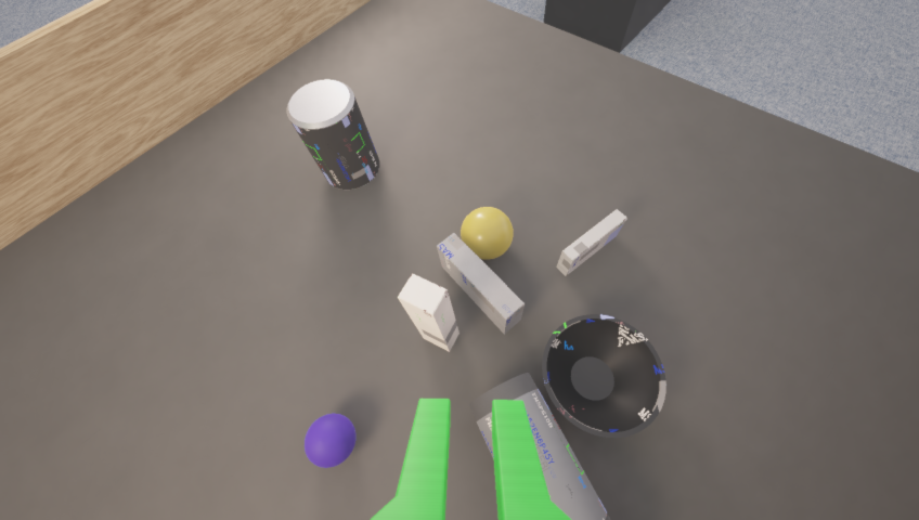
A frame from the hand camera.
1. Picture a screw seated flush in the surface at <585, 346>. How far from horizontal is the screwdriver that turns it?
Around 41°
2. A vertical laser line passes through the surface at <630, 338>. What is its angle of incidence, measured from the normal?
Around 57°
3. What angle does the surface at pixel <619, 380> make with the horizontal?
Around 46°
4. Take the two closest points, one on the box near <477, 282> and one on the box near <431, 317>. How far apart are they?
Around 3.4 centimetres
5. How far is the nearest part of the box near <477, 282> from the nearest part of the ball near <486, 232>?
Around 0.4 centimetres
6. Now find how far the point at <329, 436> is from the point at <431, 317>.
Around 13.9 centimetres
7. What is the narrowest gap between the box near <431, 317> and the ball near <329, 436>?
Around 9.9 centimetres
